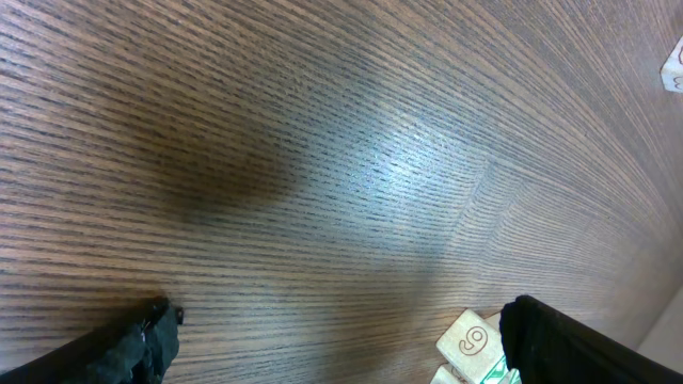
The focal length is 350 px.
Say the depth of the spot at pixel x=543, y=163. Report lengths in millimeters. 183 millimeters
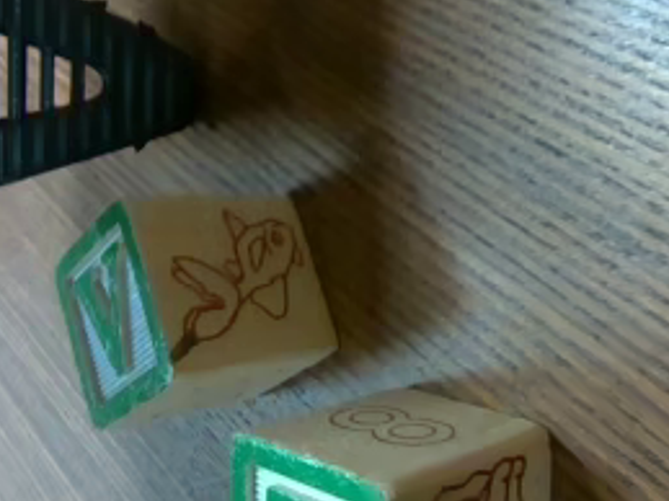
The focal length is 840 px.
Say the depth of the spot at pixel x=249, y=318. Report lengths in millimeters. 136 millimeters
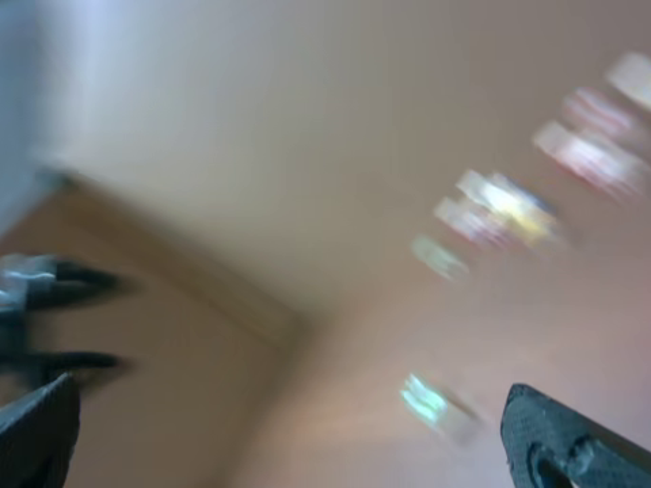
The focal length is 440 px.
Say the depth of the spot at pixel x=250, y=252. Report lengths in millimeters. 1052 millimeters
